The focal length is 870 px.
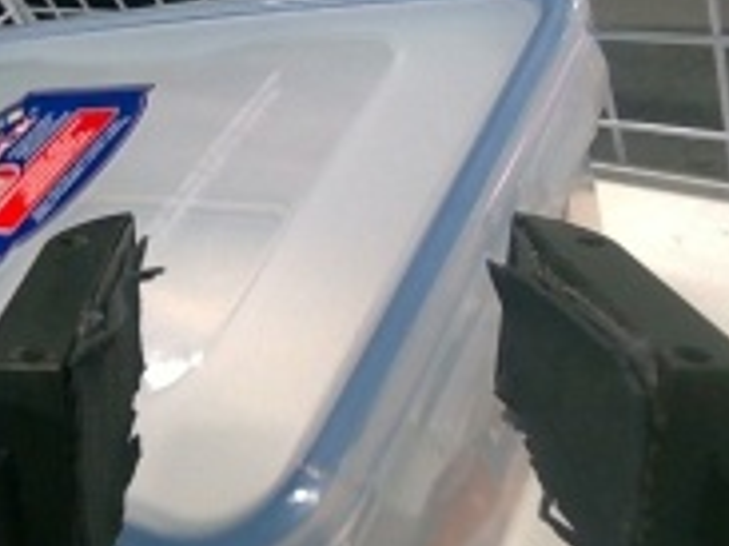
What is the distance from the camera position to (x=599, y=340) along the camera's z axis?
0.263ft

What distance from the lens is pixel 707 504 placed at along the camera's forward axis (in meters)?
0.07

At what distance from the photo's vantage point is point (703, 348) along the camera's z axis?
0.243 ft

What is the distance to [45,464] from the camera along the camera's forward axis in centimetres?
7.6

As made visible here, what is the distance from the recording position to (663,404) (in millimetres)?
72

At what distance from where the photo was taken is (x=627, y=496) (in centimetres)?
7.5

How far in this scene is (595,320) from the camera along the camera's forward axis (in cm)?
8.2
